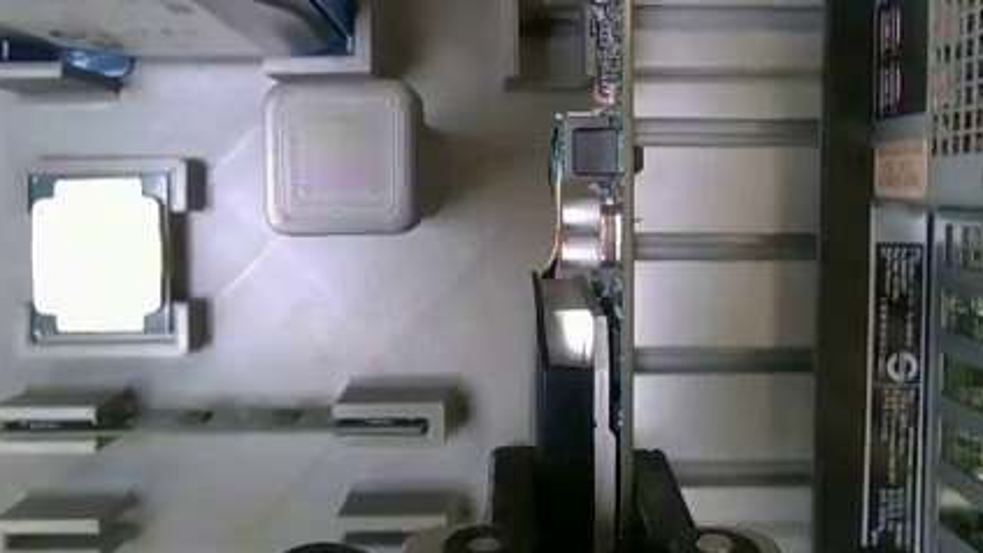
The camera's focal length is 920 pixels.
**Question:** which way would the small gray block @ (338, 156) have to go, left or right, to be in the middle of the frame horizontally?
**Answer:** Right.

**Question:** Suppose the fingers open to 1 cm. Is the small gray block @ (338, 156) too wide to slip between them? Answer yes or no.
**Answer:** Yes.

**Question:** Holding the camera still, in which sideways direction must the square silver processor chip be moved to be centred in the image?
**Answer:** Right.

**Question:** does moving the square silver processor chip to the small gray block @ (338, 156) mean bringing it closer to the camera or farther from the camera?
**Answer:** Closer.

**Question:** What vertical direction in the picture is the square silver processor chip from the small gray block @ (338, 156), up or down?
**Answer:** Down.

